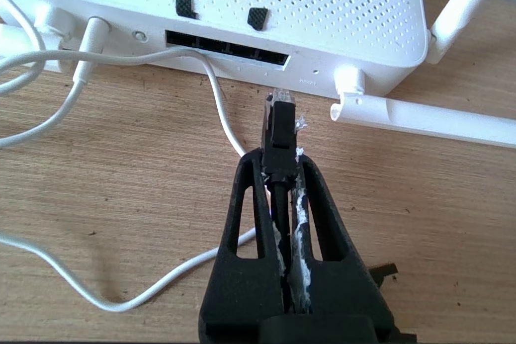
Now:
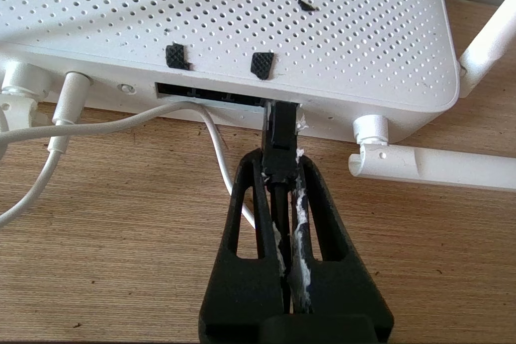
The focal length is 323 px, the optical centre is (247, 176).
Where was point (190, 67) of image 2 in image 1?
[196, 16]
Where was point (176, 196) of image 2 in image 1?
[179, 134]
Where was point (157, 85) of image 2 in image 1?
[166, 33]
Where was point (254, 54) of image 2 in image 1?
[251, 9]
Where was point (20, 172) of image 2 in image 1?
[44, 106]
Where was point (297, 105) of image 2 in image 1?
[287, 57]
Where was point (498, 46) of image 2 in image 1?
[463, 16]
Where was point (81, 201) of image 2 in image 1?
[97, 133]
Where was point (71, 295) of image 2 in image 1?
[88, 208]
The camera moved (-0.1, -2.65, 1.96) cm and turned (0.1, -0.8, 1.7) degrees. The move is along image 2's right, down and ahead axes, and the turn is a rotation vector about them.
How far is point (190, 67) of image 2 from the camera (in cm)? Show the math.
Same point in image 1: (196, 16)
Lens distortion: small
Without the rotation = (196, 16) rotated by (-0.1, 0.8, -1.7) degrees = (196, 19)
Disparity in y = 19 - 67 = -48 px
Pixels from centre = 19 - 176 = -157 px
Depth = (focal length * move down - pixels from centre * move ahead) / disparity = (323 * (-2.65) - (-157) * 1.96) / (-48) = (-855.95 - (-307.72)) / (-48) = -548.23 / (-48) = 11.4 cm
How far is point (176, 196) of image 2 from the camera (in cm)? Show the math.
Same point in image 1: (179, 134)
Lens distortion: small
Without the rotation = (179, 134) rotated by (-0.1, 0.8, -1.7) degrees = (183, 137)
Disparity in y = 137 - 196 = -59 px
Pixels from centre = 137 - 176 = -39 px
Depth = (focal length * move down - pixels from centre * move ahead) / disparity = (323 * (-2.65) - (-39) * 1.96) / (-59) = (-855.95 - (-76.44)) / (-59) = -779.51 / (-59) = 13.2 cm
